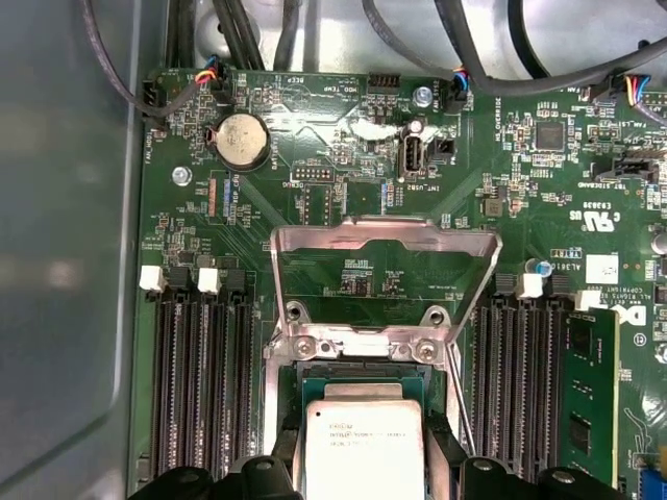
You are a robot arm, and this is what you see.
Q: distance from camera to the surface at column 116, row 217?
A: 15.0 cm
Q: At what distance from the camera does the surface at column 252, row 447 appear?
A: 15.9 cm
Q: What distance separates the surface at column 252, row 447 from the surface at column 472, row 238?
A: 11.8 cm
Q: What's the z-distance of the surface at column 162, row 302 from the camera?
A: 15.4 cm
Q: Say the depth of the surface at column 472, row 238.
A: 16.2 cm
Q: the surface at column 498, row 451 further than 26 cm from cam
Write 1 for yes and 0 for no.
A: 0
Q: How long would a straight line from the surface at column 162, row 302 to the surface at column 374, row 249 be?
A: 8.3 cm
